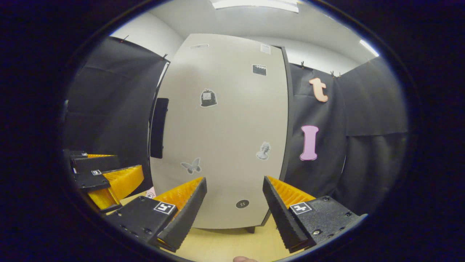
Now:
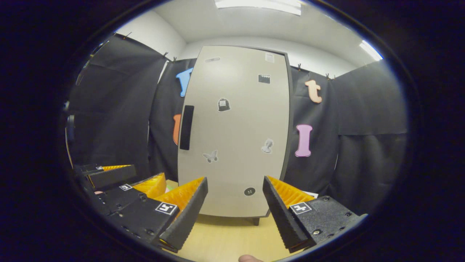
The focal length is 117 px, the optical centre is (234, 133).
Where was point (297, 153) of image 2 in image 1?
[302, 157]
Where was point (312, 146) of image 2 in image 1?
[319, 149]
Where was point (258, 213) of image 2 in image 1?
[253, 222]
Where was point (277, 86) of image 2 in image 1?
[274, 78]
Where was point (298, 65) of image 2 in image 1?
[301, 63]
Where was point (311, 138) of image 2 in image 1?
[317, 140]
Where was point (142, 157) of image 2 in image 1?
[141, 158]
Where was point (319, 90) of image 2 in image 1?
[324, 88]
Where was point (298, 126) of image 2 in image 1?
[302, 127]
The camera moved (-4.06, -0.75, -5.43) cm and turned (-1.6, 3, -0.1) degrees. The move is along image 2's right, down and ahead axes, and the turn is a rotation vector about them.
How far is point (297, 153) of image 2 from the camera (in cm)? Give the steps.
Same point in image 1: (302, 157)
Lens distortion: too large to triangulate
Estimated depth ≈ 72.7 cm
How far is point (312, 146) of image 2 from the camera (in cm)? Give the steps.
Same point in image 1: (319, 149)
Lens distortion: too large to triangulate
Estimated depth ≈ 71.6 cm
